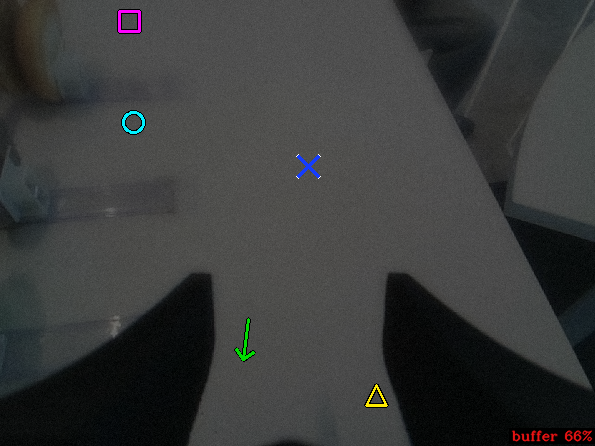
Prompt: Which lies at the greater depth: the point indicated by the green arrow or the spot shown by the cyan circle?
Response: The spot shown by the cyan circle

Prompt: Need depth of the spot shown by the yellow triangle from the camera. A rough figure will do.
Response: 27 centimeters

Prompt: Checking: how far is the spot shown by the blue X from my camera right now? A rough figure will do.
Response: 37 centimeters

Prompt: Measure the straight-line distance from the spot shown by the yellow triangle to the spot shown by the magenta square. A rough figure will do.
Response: 42 centimeters

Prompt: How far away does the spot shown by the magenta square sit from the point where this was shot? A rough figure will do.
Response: 47 centimeters

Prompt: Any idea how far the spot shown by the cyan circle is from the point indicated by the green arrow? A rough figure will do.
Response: 22 centimeters

